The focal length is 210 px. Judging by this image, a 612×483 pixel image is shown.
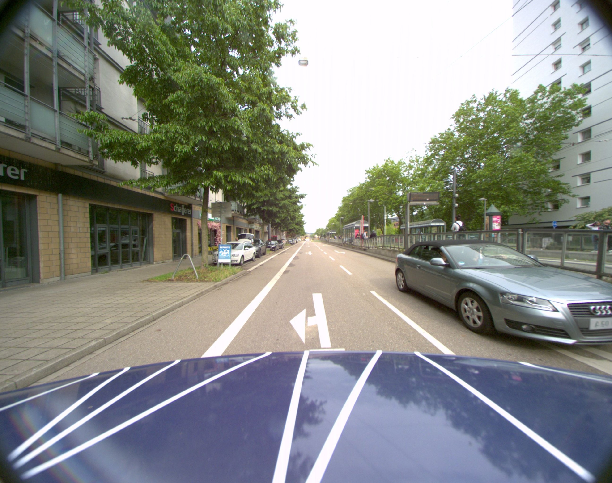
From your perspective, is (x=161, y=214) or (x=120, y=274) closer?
(x=120, y=274)

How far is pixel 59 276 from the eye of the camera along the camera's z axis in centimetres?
768

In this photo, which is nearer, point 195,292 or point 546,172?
point 195,292

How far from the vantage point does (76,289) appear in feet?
23.3

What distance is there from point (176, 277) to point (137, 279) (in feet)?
4.99

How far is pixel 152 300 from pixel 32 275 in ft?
17.1

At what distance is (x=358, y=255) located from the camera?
62.1ft

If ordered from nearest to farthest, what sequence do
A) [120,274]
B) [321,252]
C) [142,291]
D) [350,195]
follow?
[142,291], [120,274], [321,252], [350,195]

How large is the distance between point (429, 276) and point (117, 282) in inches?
407

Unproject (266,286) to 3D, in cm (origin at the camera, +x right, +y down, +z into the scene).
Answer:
(-149, 156, 782)

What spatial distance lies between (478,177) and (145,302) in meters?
35.0

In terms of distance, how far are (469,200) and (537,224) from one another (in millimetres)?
9366

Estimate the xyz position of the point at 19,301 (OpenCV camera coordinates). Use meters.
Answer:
(-7.72, 1.54, 5.77)

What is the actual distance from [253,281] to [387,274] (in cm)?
582

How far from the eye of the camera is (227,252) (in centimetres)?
1058

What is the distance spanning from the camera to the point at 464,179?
32839 millimetres

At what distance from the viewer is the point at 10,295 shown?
20.7 feet

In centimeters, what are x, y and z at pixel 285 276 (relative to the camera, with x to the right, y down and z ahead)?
(-100, 149, 991)

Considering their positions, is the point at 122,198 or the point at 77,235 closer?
the point at 77,235

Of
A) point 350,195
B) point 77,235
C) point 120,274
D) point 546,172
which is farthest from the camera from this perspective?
point 350,195

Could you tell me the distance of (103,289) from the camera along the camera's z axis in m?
6.98

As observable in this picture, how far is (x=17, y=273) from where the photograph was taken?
8.33 m

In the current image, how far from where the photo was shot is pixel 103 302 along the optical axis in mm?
5685
